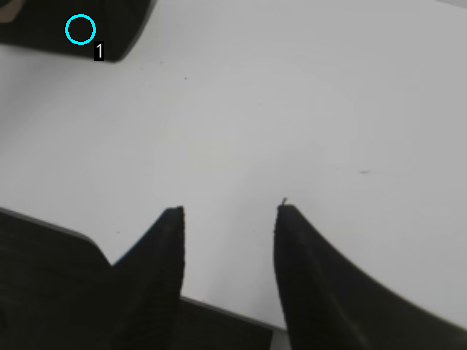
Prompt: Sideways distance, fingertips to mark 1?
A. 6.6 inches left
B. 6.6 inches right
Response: A

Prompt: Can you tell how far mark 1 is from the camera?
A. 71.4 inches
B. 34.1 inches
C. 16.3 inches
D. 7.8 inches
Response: C

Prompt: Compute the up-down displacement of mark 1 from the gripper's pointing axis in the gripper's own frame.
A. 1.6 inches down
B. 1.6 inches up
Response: B

